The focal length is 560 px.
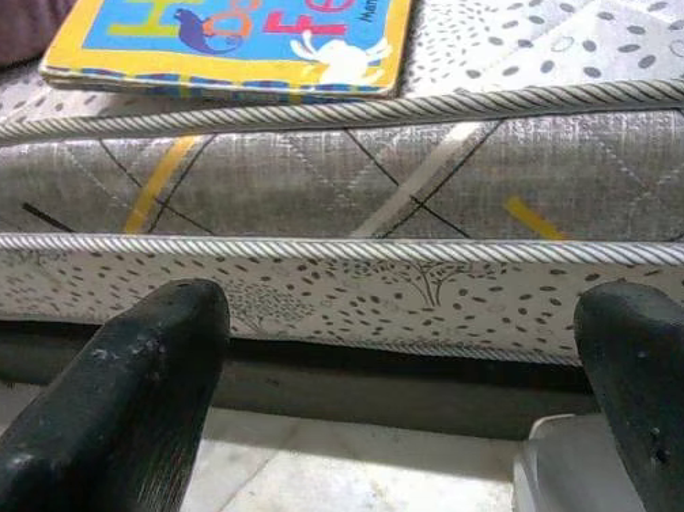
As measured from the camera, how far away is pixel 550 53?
24.1 cm

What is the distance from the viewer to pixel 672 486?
0.223ft

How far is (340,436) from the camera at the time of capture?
591 millimetres

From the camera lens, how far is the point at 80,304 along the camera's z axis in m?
0.460

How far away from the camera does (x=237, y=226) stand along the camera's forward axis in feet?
1.011

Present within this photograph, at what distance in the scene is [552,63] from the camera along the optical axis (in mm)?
237

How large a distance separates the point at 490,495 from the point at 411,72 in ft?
1.411

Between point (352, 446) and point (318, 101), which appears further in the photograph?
point (352, 446)

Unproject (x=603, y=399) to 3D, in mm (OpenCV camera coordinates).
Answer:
(45, 25, 91)

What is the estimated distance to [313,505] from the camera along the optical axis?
56.3 cm

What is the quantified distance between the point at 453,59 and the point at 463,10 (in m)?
0.036

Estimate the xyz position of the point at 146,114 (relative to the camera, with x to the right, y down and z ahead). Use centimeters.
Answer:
(-10.3, -7.4, 29.6)

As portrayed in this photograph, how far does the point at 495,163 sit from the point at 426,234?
51mm

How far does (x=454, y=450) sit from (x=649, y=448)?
1.692 feet

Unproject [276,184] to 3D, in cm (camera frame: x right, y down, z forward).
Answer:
(-3.3, -3.6, 28.1)

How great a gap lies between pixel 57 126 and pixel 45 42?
3.47 inches

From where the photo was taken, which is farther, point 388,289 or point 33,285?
point 33,285

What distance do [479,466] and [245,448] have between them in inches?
10.19

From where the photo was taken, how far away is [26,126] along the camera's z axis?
1.047 ft

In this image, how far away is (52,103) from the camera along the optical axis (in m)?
0.342

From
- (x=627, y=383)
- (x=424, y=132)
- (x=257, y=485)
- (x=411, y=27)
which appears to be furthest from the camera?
(x=257, y=485)

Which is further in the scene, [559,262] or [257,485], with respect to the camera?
[257,485]

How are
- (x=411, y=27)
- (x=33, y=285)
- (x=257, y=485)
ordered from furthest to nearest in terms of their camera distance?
(x=257, y=485)
(x=33, y=285)
(x=411, y=27)
